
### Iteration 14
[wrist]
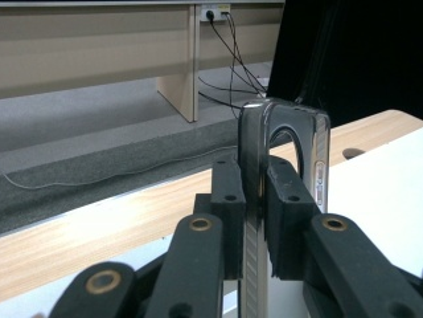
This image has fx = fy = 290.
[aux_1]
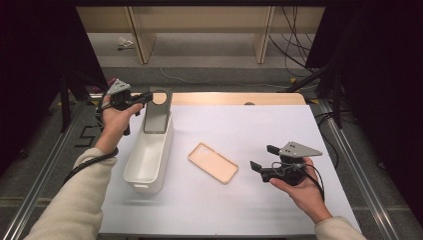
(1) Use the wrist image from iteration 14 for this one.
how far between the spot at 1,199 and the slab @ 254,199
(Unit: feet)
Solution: 4.9 ft

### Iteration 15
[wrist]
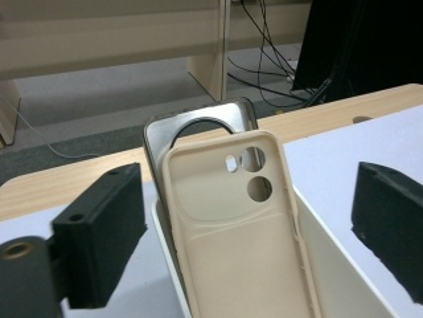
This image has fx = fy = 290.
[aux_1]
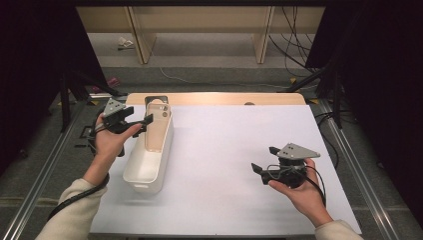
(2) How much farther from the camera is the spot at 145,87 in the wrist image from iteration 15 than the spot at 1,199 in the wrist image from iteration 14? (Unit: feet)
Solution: 2.6 ft
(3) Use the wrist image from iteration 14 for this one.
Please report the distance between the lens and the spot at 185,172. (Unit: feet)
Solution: 4.8 ft
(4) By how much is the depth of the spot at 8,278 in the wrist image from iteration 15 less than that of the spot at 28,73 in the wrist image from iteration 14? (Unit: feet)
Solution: 4.1 ft
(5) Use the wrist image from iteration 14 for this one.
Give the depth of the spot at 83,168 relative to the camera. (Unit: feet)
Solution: 4.8 ft
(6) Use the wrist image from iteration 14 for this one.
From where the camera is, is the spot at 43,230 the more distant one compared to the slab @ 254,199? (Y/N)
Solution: Y
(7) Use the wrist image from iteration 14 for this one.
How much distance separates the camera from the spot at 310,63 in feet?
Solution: 4.6 ft
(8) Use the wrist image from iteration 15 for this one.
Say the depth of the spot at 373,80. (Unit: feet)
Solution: 4.3 ft
